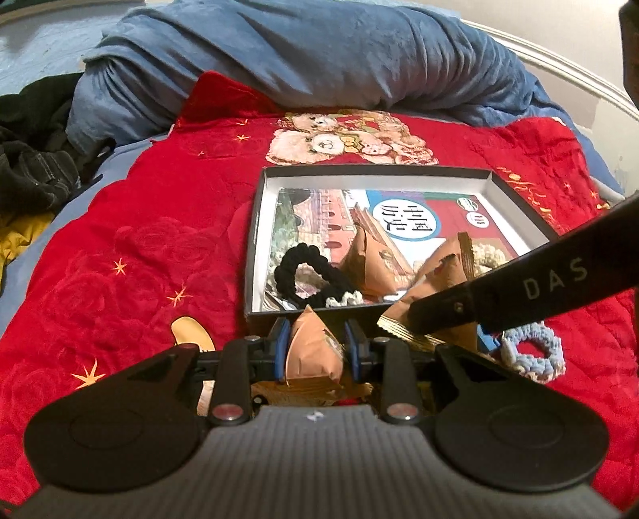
- Range to the brown triangular snack packet at pixel (314, 351), in centimeters? No need to be exact.
- ~12 centimetres
- Of the two, the blue scrunchie at pixel (533, 351) and point (352, 189), which one is farther back?
- point (352, 189)
- I'd like the distance from the camera to the black box at pixel (256, 223). (in centimeters) No need to be exact.
- ~26 centimetres
- hey which is further back, point (182, 236) or the blue duvet at pixel (300, 50)
- the blue duvet at pixel (300, 50)
- So how far away from us is the red blanket at pixel (139, 247) in this picture, in centimeters? No need to be exact.
- ~26 centimetres
- Is point (519, 212) less than 16 centimetres out from the lens?
- nope
- I'd like the distance from the camera to point (496, 384). (in centimeters) No need to be exact.
- ~6 centimetres
